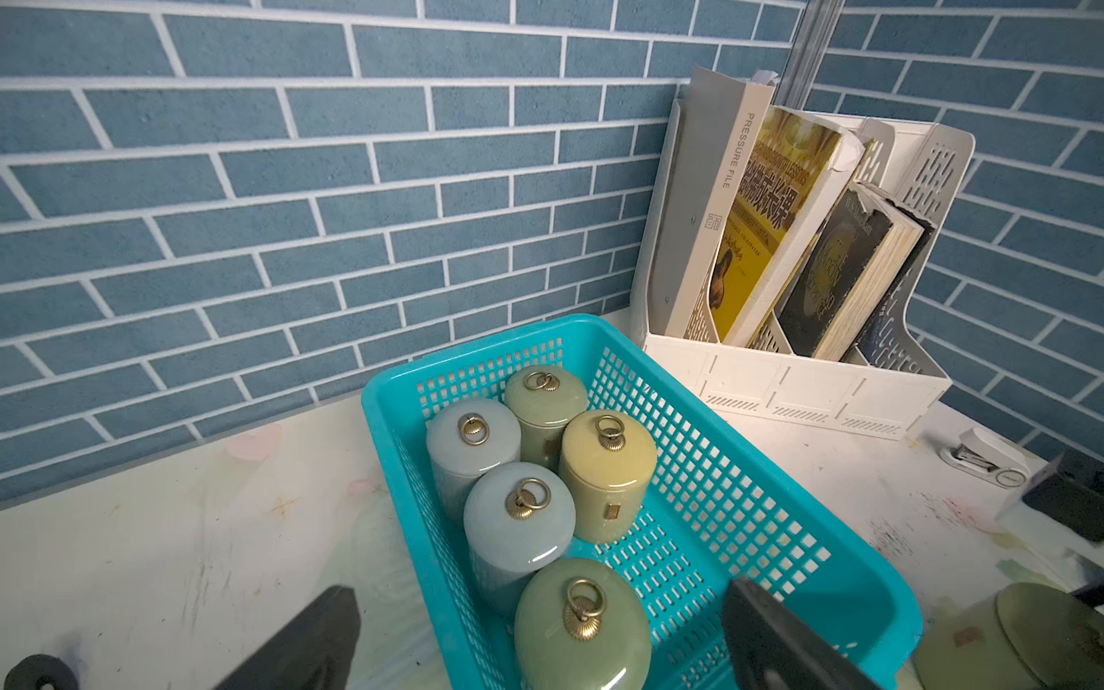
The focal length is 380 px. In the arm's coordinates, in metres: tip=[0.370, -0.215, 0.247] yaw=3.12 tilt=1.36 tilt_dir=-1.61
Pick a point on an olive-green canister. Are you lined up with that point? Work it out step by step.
Olive-green canister: at (583, 628)
Going straight down, the gripper lands: below the image
Gap right in the image ≈ 0.033 m
Gap up in the image ≈ 0.041 m
Image right, in the arm's axes = (cos(yaw), sin(yaw)) = (cos(3.12), sin(3.12)) = (-1.000, 0.022)
Image up, in the arm's axes = (-sin(yaw), cos(yaw)) = (-0.022, -1.000)
Move = gap right · image right + gap up · image up = 0.033 · (-1.000, 0.022) + 0.041 · (-0.022, -1.000) = (-0.034, -0.040) m
New position = tip + move = (0.370, -0.215) + (-0.034, -0.040) = (0.336, -0.255) m
Length of the move = √((-0.034)² + (-0.040)²) = 0.052 m
Lined up (within 0.02 m)? 0.052 ≥ 0.02, so no
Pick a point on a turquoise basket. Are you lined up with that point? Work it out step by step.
Turquoise basket: at (382, 389)
Going straight down, the gripper lands: below the image
Gap right in the image ≈ -0.132 m
Gap up in the image ≈ 0.212 m
Image right, in the arm's axes = (cos(yaw), sin(yaw)) = (cos(3.12), sin(3.12)) = (-1.000, 0.022)
Image up, in the arm's axes = (-sin(yaw), cos(yaw)) = (-0.022, -1.000)
Move = gap right · image right + gap up · image up = -0.132 · (-1.000, 0.022) + 0.212 · (-0.022, -1.000) = (0.127, -0.215) m
New position = tip + move = (0.370, -0.215) + (0.127, -0.215) = (0.497, -0.430) m
Length of the move = √(0.127² + (-0.215)²) = 0.250 m
Lined up (within 0.02 m)? 0.250 ≥ 0.02, so no
